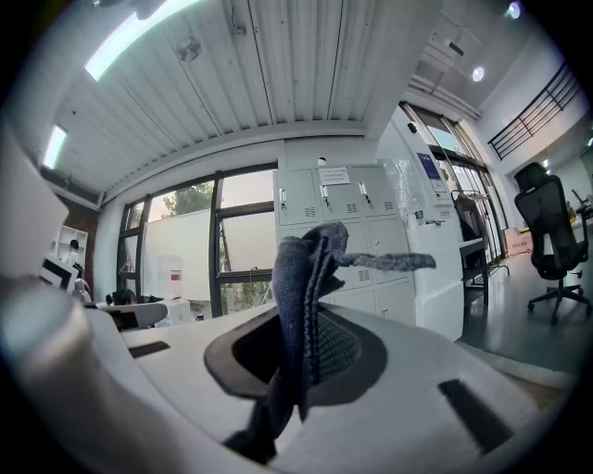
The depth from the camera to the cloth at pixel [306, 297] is 0.09 meters.
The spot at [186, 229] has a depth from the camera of 1.72 meters.
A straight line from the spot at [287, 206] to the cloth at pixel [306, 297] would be 0.88 meters long.
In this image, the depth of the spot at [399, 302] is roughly 0.75 meters.
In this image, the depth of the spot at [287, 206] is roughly 0.93 meters.
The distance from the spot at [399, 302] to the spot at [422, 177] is 1.73 meters.
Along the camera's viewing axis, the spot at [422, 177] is 1.45 meters out.
